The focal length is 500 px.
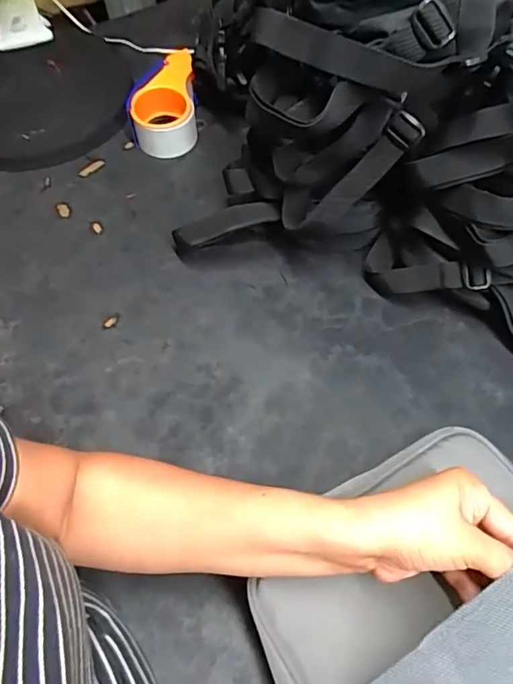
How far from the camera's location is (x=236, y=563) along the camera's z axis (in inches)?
12.56

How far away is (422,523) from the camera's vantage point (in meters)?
0.289

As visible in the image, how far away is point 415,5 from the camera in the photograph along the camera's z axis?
0.374 meters

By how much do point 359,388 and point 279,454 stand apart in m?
0.104

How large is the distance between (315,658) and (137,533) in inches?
5.46

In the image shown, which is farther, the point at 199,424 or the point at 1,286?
the point at 1,286

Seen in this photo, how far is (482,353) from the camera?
506mm

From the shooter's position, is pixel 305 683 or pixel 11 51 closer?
pixel 305 683

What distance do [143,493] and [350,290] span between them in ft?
1.084

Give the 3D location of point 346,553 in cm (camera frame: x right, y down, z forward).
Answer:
(5.3, 12.4, 29.2)

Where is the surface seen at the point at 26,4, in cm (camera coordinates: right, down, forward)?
(-35.7, -52.4, 77.4)

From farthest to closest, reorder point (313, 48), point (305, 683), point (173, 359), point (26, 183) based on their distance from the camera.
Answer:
point (26, 183) → point (173, 359) → point (313, 48) → point (305, 683)

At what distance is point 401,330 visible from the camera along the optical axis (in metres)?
0.528

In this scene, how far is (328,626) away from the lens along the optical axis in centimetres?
32.4

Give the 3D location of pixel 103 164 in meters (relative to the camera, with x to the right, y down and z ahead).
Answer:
(-0.205, -0.237, 0.667)

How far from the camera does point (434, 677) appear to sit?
28.1 centimetres

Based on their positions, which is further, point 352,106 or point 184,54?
point 184,54

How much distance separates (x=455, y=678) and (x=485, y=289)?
33.3 cm

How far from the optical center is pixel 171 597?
1.310 feet

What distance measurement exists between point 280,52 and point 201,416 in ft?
1.079

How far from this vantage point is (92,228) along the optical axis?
1.993 ft

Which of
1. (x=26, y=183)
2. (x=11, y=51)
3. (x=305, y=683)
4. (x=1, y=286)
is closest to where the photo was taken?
(x=305, y=683)

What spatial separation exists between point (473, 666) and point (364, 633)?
0.215 ft
